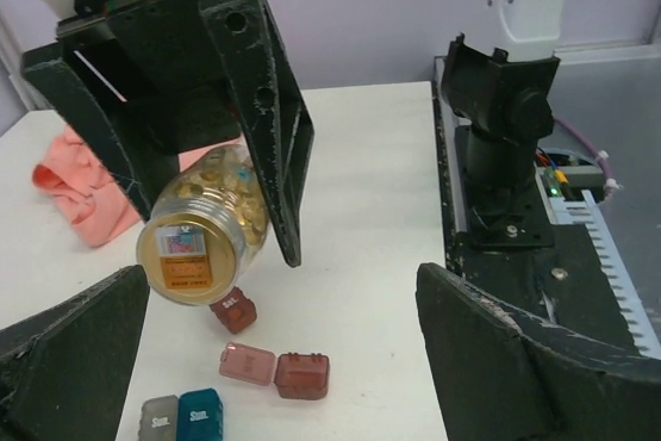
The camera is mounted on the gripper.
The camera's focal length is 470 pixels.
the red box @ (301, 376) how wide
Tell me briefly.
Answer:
In reality, the red box @ (301, 376) is 0.038 m wide.
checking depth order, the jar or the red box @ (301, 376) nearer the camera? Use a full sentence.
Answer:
Weighing the jar against the red box @ (301, 376) for camera distance, the nearer is the jar.
